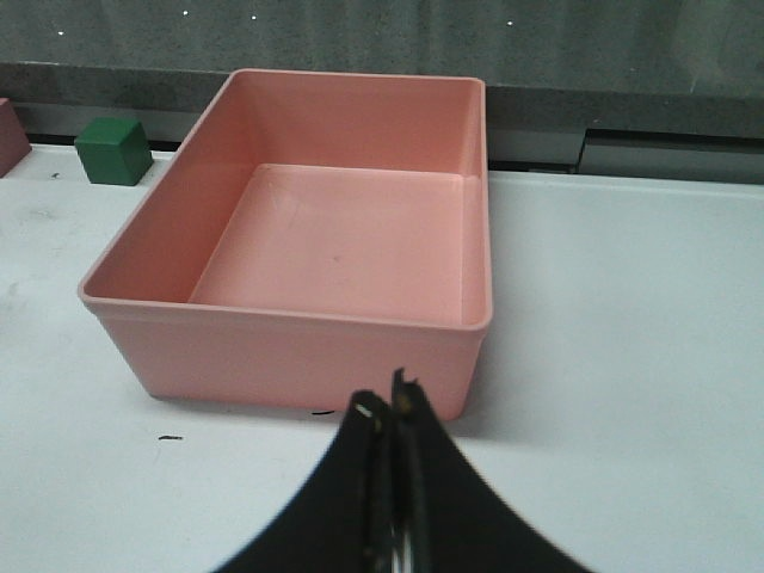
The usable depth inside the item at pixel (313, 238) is 9.8 cm.
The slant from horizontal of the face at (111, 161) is 89°.
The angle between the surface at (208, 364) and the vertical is 4°.
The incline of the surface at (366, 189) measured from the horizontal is 1°.
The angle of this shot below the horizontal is 44°.
